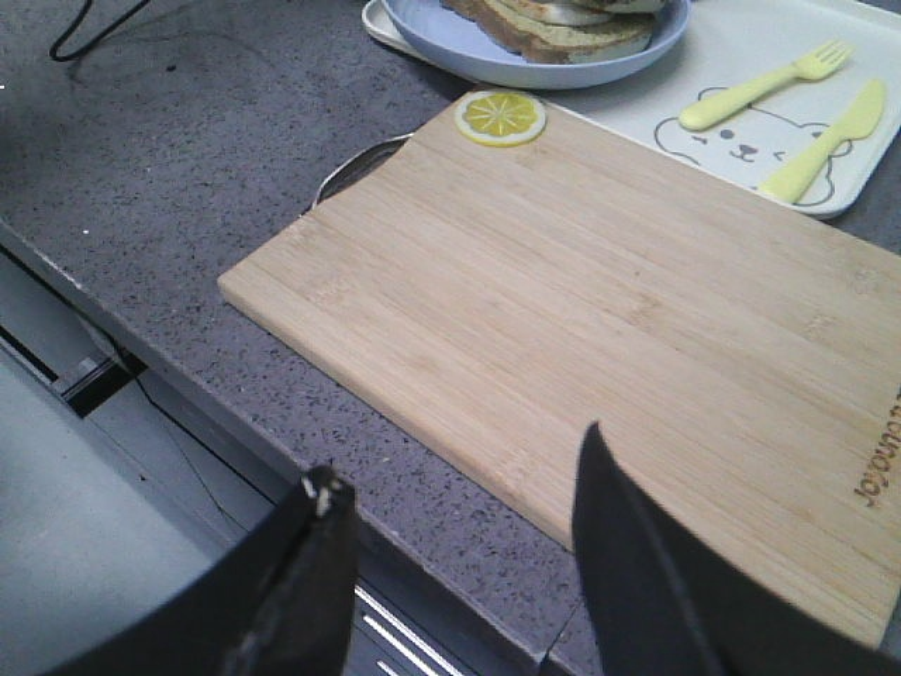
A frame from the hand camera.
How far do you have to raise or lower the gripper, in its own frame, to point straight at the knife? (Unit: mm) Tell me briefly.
Should be 2mm up.
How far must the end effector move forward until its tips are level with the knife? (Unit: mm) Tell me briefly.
327mm from the fingertips.
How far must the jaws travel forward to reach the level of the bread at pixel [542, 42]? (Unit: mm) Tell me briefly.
I'd say 411mm.
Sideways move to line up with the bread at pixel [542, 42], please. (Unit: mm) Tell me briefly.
About 59mm to the right, I think.
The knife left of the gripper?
No.
